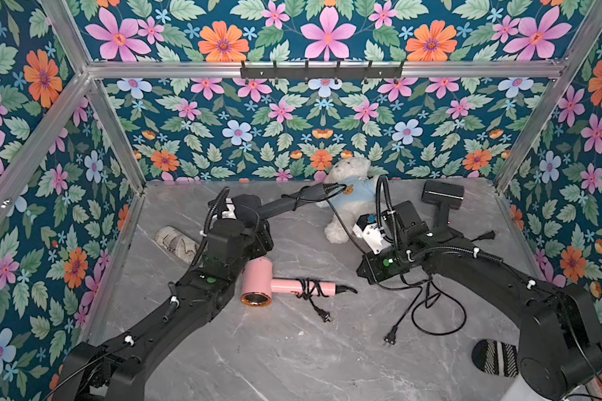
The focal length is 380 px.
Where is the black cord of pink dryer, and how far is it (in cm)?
(311, 287), 93.9 cm
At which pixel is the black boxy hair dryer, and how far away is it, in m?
(447, 196), 1.122 m
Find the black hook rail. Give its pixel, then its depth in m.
(335, 73), 0.940 m
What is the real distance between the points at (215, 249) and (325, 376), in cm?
42.0
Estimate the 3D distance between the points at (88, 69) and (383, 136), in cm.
80.3
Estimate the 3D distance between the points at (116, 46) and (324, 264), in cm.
74.8
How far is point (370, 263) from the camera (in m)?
0.79
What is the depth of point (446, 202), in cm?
111.9
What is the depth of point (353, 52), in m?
0.94
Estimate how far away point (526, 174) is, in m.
1.15
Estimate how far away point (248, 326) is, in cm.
92.5
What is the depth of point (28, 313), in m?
0.79
